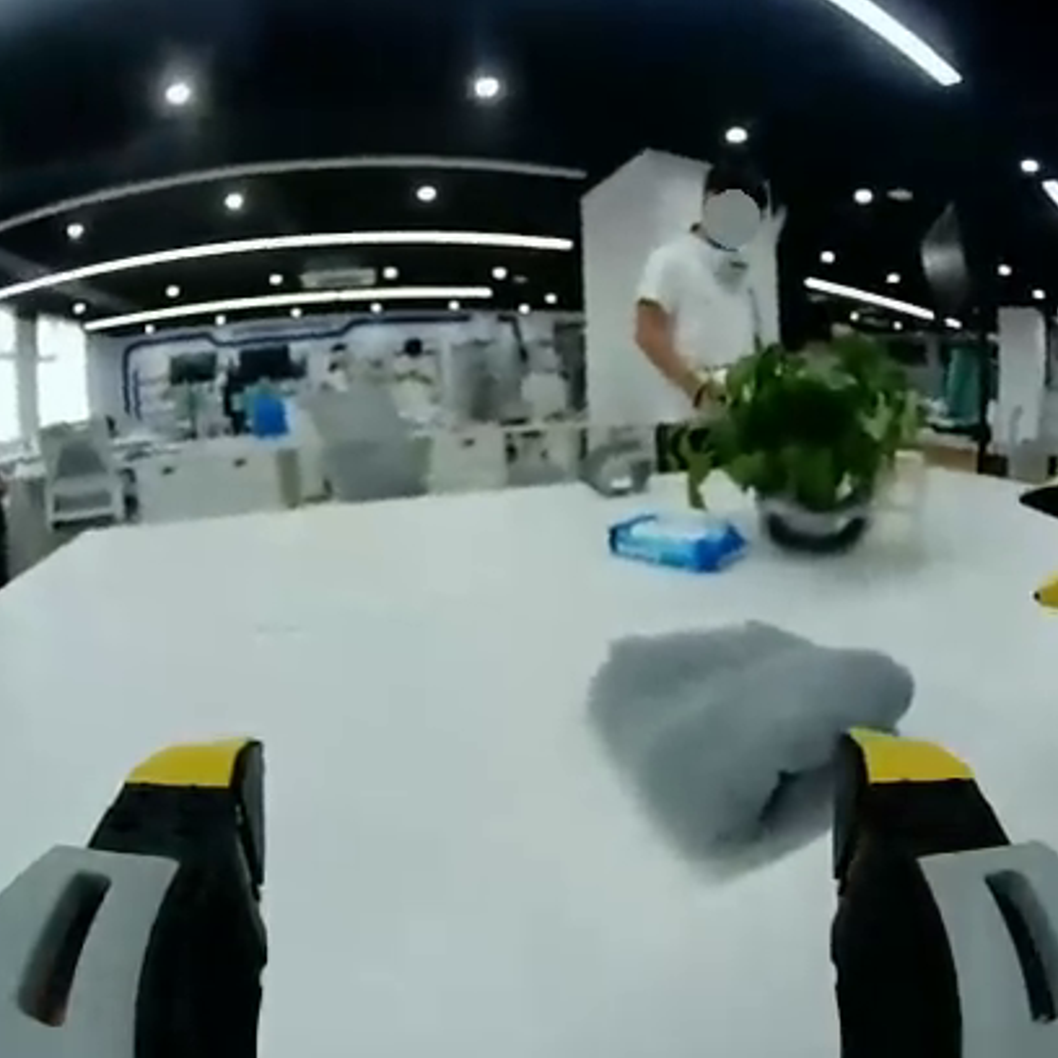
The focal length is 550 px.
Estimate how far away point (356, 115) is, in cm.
265.6
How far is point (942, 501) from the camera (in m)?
0.997
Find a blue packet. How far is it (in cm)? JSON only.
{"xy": [701, 543], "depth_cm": 67.1}
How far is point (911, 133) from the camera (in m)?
2.495
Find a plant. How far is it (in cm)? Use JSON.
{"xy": [810, 423], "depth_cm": 64.9}
